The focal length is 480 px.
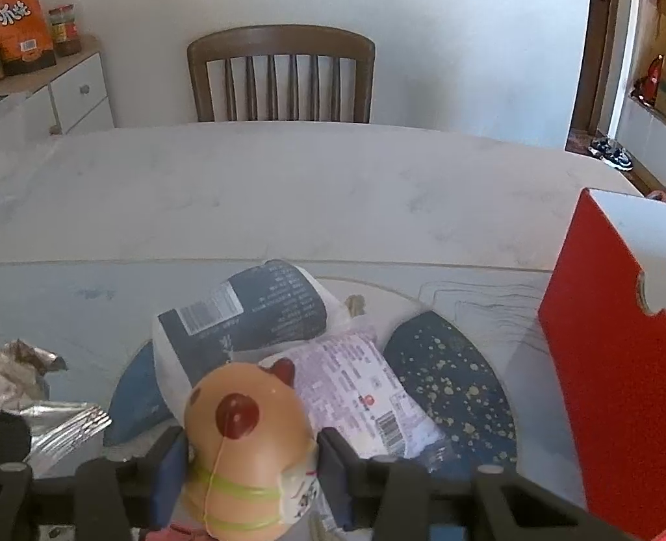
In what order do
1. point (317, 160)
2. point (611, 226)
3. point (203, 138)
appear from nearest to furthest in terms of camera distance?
point (611, 226) < point (317, 160) < point (203, 138)

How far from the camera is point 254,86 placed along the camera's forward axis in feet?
3.877

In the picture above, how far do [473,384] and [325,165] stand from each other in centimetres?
30.6

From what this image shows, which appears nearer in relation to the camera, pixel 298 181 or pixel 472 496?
pixel 472 496

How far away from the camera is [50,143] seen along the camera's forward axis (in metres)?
0.576

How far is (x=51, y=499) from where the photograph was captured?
7.4cm

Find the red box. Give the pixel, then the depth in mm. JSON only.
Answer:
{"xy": [640, 401], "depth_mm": 200}

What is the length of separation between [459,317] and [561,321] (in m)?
0.076

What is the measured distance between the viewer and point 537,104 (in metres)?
1.223

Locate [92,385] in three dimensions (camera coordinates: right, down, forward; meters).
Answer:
(-0.152, 0.072, 0.275)

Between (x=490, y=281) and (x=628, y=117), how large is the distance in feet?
9.595

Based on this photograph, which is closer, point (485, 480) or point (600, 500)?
point (485, 480)

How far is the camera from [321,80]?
1177mm

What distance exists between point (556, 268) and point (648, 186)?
267.4cm

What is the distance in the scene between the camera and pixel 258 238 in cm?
40.7

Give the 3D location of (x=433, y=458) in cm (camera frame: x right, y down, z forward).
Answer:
(5.7, 10.1, 24.8)

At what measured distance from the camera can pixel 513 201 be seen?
0.485m

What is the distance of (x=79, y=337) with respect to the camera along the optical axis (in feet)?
1.007

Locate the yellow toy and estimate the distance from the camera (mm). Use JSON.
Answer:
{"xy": [249, 452], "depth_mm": 119}
